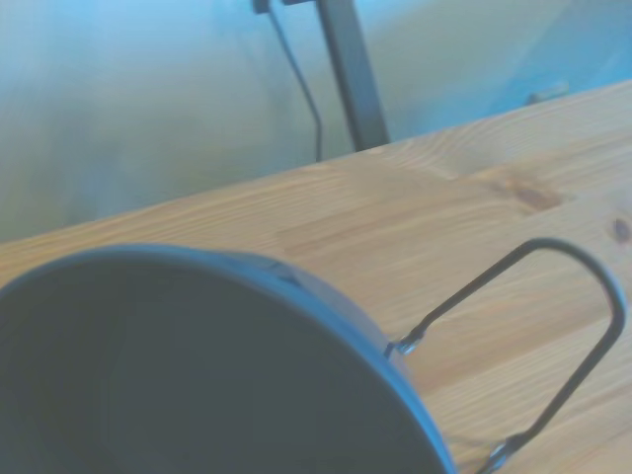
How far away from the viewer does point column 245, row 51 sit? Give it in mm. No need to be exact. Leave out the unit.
668
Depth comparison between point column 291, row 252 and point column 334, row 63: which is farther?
point column 334, row 63
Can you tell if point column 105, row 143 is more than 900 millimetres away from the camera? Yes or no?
No
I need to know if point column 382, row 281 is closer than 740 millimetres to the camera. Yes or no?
Yes
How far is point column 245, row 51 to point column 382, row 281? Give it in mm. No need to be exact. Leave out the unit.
404
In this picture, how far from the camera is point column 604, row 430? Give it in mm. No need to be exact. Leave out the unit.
328
